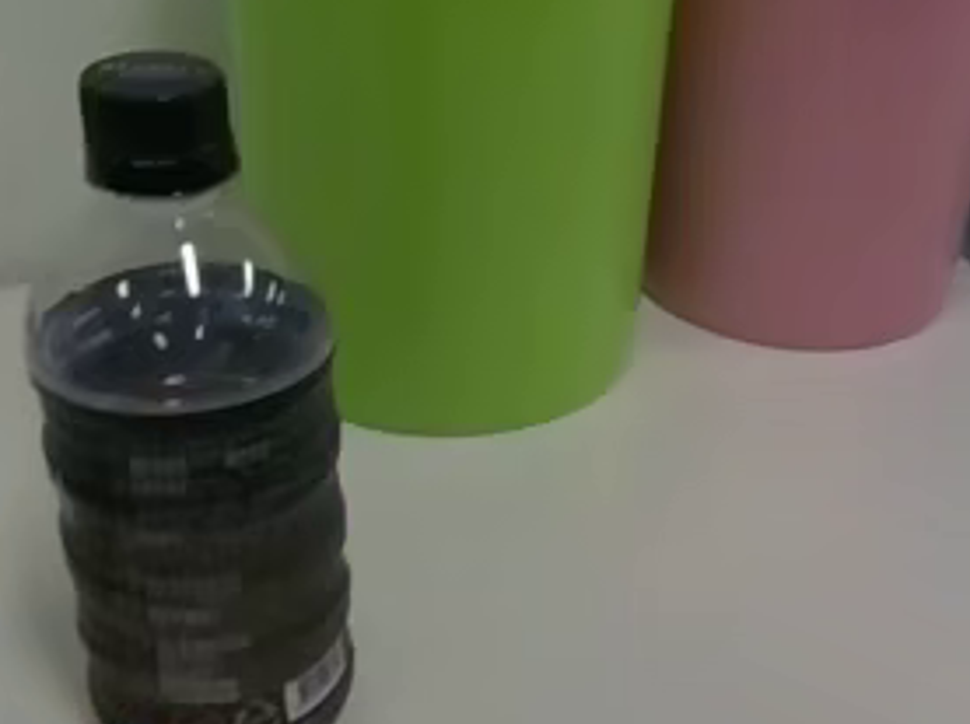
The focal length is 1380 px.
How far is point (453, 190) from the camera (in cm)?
45.4
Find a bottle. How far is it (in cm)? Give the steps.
Location: (190, 431)
Edge pixels: (48, 427), (331, 404)
Apparent size = √((331 − 48)² + (427 − 404)²) = 284 px
True size ≈ 6.2 cm
Distance = focal length × true size / apparent size = 1380 × 6.2 / 284 = 30.1 cm
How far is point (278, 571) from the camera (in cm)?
33.0
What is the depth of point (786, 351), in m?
0.590
